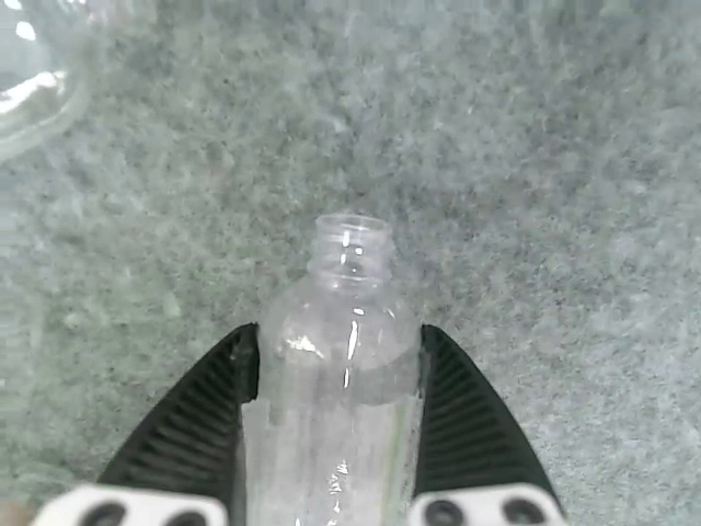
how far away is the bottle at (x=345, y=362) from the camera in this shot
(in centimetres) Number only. 14.4
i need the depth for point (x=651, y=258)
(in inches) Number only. 6.0
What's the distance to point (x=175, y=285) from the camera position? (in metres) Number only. 0.139
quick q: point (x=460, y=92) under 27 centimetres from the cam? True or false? True
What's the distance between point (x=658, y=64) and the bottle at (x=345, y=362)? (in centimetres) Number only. 11.8
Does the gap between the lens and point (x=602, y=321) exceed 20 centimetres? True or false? False
